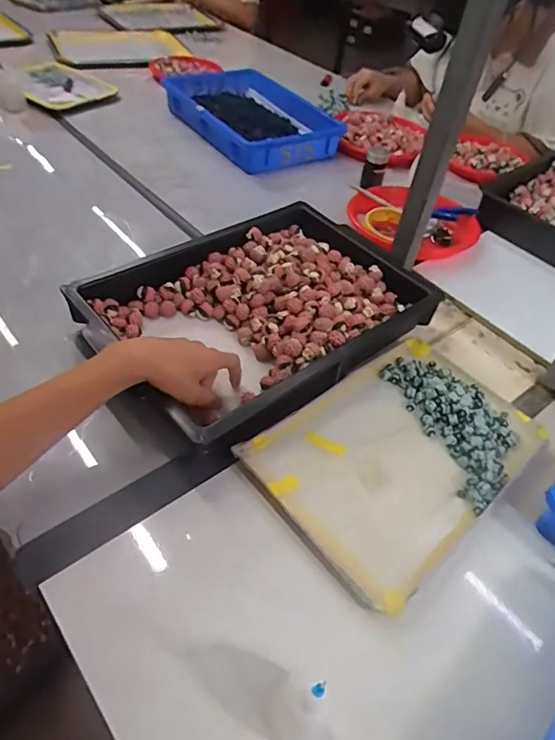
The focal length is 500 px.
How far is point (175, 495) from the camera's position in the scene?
470 mm

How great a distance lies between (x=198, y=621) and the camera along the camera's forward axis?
39.7cm

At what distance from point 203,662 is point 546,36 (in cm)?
138.2

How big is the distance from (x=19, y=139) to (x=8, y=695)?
1141mm

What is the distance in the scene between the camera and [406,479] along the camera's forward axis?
20.14 inches

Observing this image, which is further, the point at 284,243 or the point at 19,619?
the point at 19,619

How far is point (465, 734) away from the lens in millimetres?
373

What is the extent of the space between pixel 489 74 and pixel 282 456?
1187 millimetres

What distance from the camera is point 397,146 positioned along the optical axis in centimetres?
106.9

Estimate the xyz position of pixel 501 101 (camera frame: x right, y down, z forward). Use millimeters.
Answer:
(550, -657, 1222)

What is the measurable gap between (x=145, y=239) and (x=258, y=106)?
1.664 ft

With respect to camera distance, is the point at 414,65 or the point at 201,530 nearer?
the point at 201,530

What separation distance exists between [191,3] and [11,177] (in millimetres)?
1441

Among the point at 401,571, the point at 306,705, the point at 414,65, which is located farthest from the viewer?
the point at 414,65

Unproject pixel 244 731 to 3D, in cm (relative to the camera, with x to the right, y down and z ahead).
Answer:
(-2.4, 26.0, 35.9)

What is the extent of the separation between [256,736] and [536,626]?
0.253 meters

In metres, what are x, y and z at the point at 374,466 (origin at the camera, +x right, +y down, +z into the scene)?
(0.100, 0.100, 0.514)

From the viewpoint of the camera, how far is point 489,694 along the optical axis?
15.50 inches

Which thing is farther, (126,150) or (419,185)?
(126,150)

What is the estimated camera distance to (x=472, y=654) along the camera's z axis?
41.2 cm

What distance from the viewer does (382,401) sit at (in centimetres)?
58.4

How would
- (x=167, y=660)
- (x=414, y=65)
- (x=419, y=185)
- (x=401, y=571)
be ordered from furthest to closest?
(x=414, y=65) > (x=419, y=185) > (x=401, y=571) > (x=167, y=660)

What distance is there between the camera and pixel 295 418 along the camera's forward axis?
53.6 centimetres
